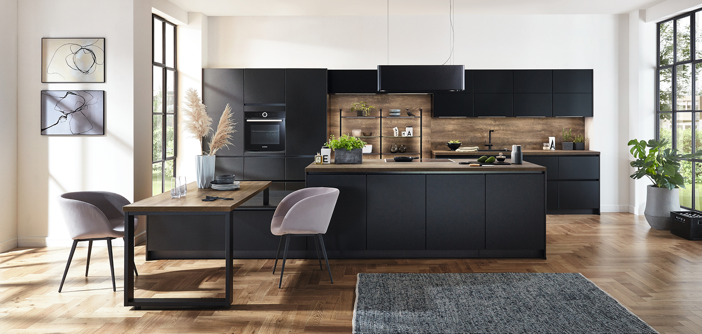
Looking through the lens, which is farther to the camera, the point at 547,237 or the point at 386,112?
the point at 386,112

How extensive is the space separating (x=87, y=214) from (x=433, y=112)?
514 cm

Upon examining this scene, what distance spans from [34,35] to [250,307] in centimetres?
400

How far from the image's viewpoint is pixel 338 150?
188 inches

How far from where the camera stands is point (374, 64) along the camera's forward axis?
23.5ft

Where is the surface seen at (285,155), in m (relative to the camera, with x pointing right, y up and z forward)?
(-0.97, 0.16, 6.64)

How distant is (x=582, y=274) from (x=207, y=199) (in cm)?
327

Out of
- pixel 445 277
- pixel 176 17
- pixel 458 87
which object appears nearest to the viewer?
pixel 445 277

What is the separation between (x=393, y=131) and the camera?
7.30 metres

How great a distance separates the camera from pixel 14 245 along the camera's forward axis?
4973 mm

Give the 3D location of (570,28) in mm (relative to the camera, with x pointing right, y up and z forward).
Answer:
(3478, 2205, 7129)

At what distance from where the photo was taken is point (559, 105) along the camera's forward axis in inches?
276

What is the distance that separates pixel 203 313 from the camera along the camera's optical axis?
3188 mm

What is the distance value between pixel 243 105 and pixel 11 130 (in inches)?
110

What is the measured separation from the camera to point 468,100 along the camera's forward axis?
701 centimetres

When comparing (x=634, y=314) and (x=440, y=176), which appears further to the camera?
(x=440, y=176)

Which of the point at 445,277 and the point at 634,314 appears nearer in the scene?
the point at 634,314

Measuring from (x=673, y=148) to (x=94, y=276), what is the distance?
7369 millimetres

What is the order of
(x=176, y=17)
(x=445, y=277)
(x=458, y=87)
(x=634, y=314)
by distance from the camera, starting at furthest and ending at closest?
(x=176, y=17), (x=458, y=87), (x=445, y=277), (x=634, y=314)

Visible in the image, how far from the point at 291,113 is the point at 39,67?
3065 mm

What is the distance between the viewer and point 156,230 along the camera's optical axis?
4.42 m

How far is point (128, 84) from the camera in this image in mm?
4965

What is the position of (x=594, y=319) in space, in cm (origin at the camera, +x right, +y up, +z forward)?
(162, -101, 298)
